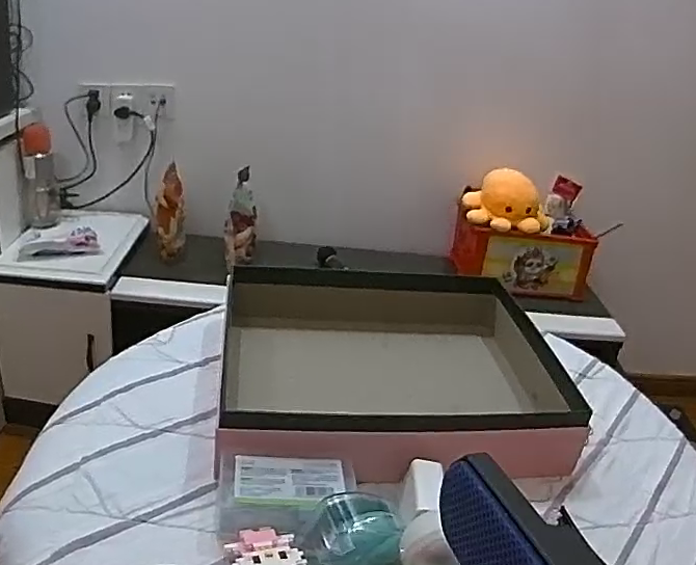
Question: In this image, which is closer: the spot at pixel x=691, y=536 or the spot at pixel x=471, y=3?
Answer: the spot at pixel x=691, y=536

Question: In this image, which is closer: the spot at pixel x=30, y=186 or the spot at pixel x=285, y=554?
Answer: the spot at pixel x=285, y=554

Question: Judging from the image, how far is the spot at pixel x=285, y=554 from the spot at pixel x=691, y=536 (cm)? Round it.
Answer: ~32cm

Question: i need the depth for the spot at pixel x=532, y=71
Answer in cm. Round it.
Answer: ~153cm

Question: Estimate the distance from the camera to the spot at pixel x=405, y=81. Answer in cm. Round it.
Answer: ~153cm

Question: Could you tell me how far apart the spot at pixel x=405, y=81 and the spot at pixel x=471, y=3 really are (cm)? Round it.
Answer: ~26cm

